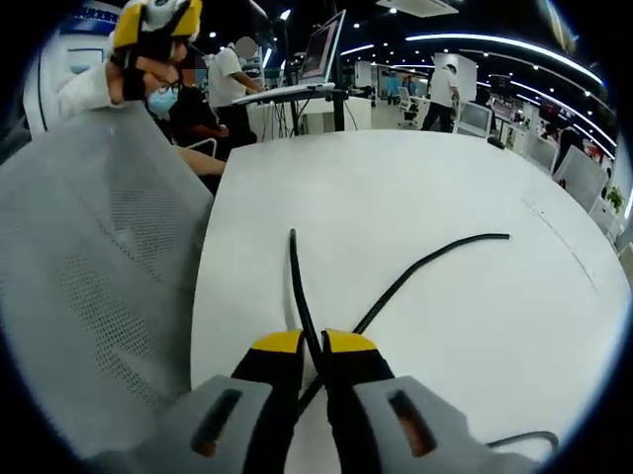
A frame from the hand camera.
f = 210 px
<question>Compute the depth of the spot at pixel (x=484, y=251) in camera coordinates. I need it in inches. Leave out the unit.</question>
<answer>7.2</answer>
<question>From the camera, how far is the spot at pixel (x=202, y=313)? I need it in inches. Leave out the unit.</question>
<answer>6.0</answer>
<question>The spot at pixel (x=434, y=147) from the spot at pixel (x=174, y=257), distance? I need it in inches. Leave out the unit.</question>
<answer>24.0</answer>
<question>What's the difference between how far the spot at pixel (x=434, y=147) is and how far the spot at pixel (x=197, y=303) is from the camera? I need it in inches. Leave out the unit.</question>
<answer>11.8</answer>
